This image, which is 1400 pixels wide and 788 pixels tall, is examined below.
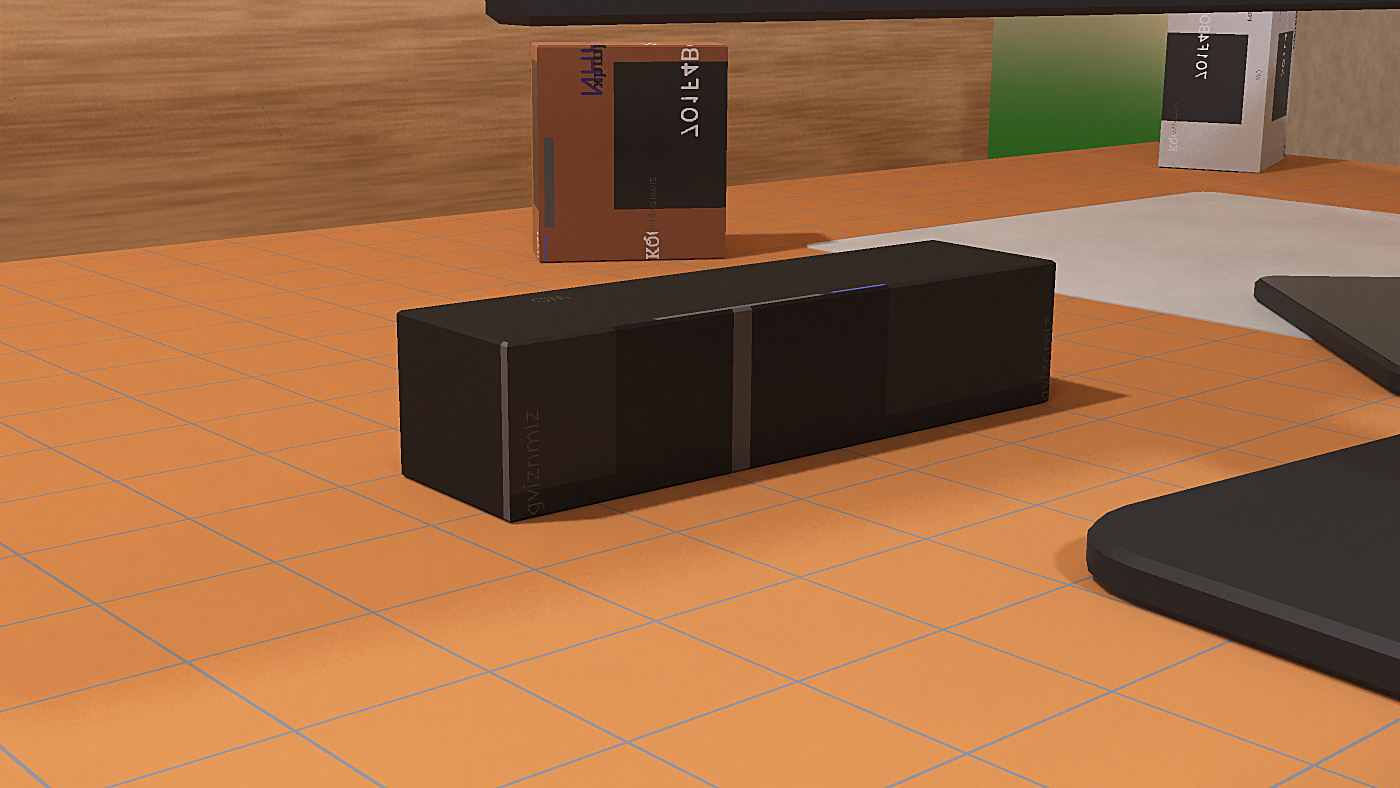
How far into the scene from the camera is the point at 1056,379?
53.7 centimetres

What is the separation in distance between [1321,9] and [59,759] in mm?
217

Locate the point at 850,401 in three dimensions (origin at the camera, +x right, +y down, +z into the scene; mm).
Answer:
(38, 2, 457)

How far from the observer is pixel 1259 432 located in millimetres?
479

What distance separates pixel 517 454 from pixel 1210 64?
761mm

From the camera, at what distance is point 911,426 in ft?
1.554

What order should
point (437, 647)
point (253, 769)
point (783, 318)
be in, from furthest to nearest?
point (783, 318), point (437, 647), point (253, 769)

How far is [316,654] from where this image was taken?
1.059ft

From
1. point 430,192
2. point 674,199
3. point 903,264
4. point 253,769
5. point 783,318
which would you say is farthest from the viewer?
point 430,192

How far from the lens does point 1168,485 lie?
0.430 metres

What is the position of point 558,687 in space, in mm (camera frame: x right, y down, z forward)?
(-24, 50, 309)

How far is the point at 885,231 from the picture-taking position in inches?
32.23

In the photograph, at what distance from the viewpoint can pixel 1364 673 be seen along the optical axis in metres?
0.310

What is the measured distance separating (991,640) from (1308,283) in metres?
0.366

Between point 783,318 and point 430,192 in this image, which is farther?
point 430,192

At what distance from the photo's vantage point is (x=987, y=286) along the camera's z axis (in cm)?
48.2

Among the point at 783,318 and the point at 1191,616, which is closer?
the point at 1191,616

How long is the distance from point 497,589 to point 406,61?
695mm

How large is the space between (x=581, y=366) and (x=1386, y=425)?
229 millimetres

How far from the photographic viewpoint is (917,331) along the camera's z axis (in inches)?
18.43

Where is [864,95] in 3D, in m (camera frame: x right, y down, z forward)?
(0.114, -0.206, 1.251)

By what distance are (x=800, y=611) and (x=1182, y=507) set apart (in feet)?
0.297
